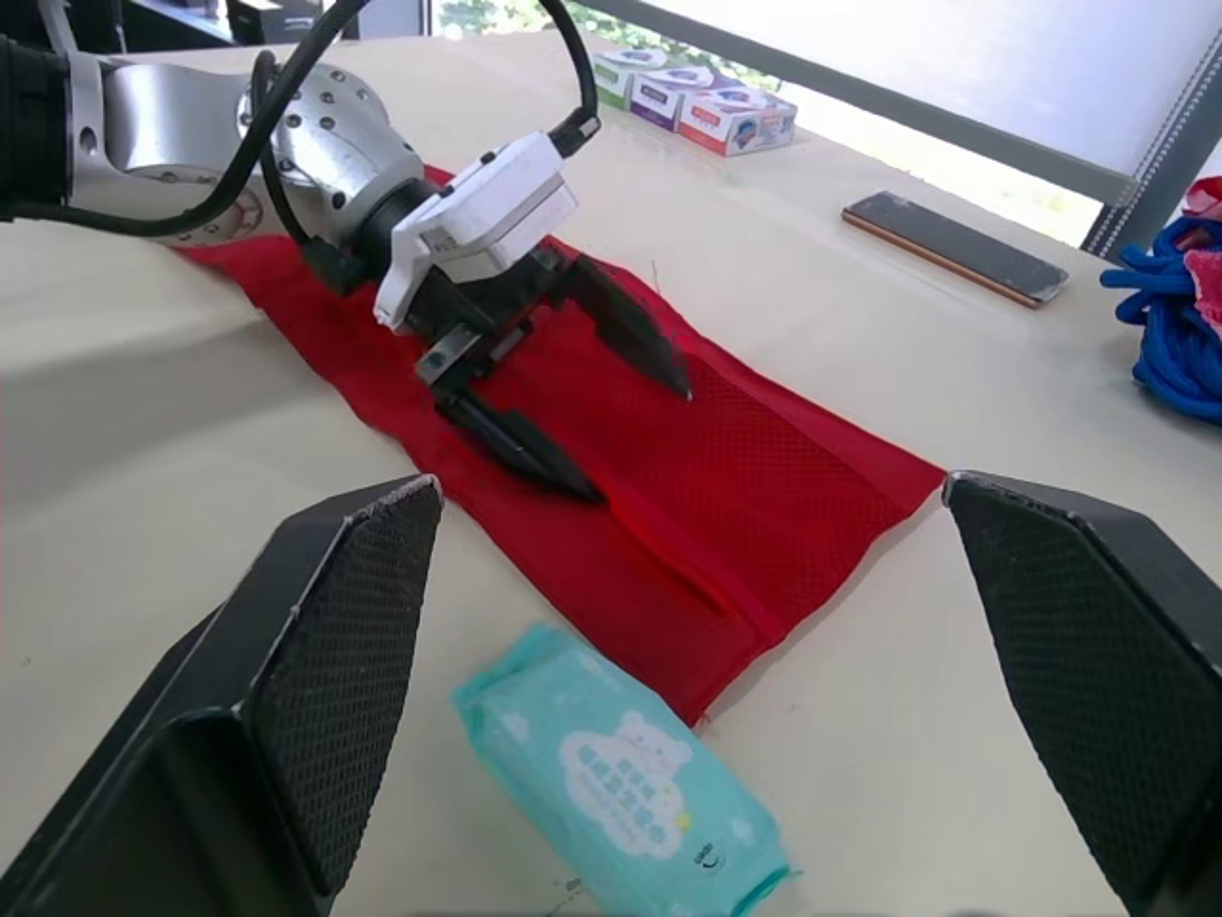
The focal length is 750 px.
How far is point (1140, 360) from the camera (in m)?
0.40
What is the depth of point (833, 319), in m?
0.42
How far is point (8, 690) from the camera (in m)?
0.21
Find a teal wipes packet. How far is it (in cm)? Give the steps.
Pixel: (659, 830)
Edges: (554, 846), (685, 725)
Apparent size = sqrt((685 - 554)^2 + (846 - 725)^2) = 178 px
Actual size ≈ 4.7 cm
Distance from the camera = focal length * actual size / apparent size = 750 * 4.7 / 178 = 19.8 cm
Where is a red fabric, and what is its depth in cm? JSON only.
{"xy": [749, 497], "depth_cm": 29.7}
